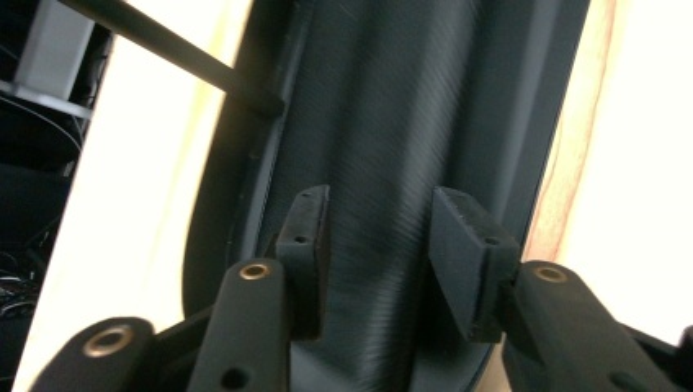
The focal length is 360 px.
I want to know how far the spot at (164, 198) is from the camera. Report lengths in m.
The depth is 0.255 m.
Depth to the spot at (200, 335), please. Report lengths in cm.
About 6.7 cm.
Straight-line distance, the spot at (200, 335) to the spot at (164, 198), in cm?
About 21.7 cm.
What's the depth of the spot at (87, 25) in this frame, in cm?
117.2 cm or so.
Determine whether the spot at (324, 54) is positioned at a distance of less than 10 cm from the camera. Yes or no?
no
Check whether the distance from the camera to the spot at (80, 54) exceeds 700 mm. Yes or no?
yes
